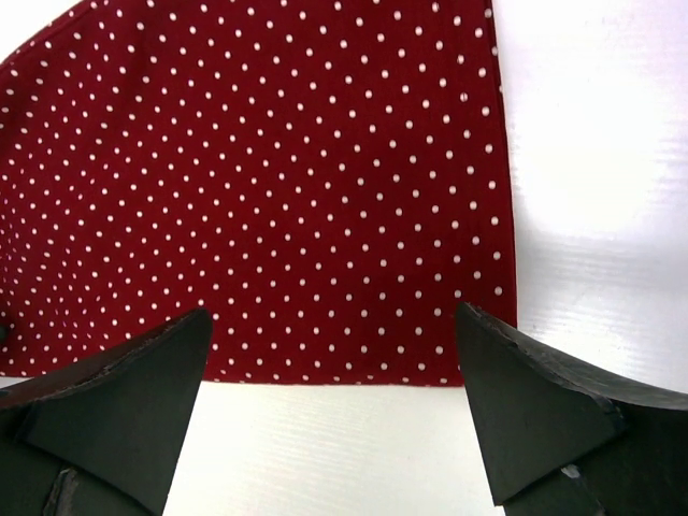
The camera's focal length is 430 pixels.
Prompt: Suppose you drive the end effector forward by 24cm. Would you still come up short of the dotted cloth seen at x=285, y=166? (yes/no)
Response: no

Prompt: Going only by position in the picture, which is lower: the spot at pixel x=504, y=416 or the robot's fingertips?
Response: the spot at pixel x=504, y=416

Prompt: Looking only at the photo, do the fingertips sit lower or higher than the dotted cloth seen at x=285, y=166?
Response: lower

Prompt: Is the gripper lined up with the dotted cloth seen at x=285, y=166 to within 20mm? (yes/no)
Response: no

